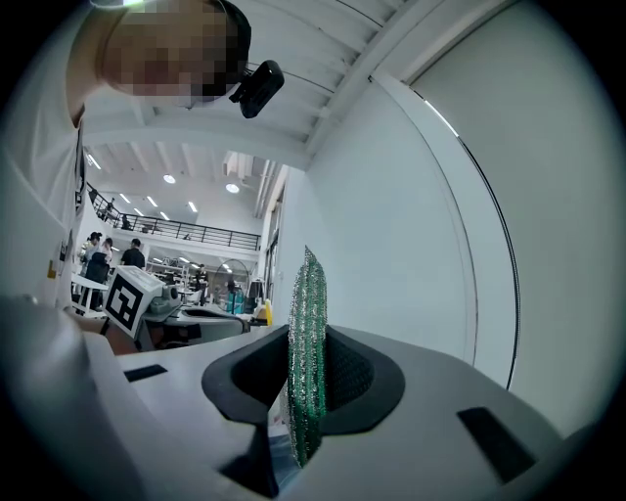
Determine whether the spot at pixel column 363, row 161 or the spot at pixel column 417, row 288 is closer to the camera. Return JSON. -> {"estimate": "spot at pixel column 417, row 288"}
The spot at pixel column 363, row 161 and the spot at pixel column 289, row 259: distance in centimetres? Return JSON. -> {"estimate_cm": 128.7}
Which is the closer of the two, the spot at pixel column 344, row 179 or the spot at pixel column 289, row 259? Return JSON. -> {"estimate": "spot at pixel column 344, row 179"}
